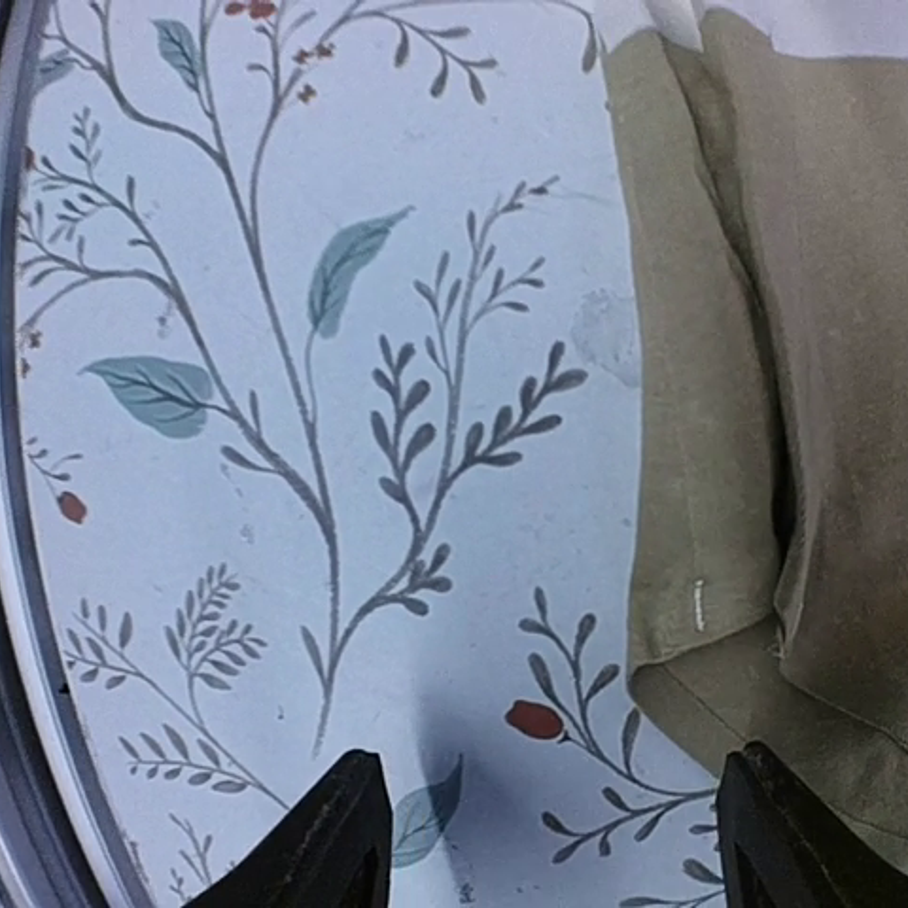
wrist view, how much up or down to line the jaws with the tan cloth at [890, 254]? Answer in meters. -> 0.075 up
How far should you strafe to line up with the tan cloth at [890, 254]? Answer in meters. -> 0.064 to the right
